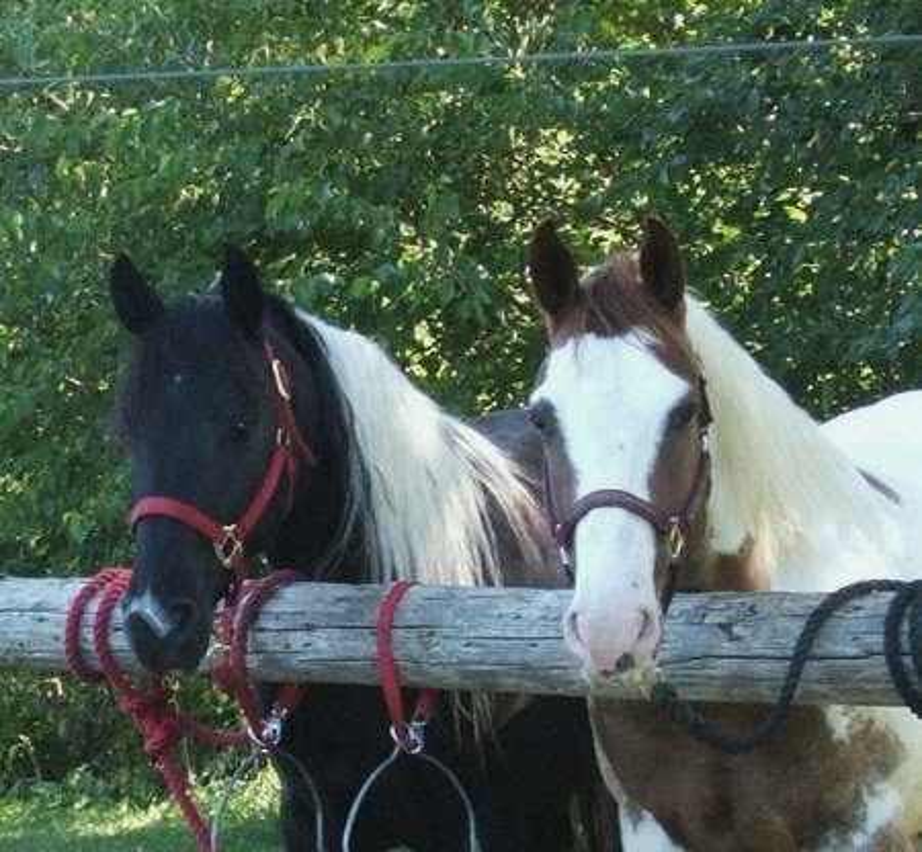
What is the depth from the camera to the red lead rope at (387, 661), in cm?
654.7
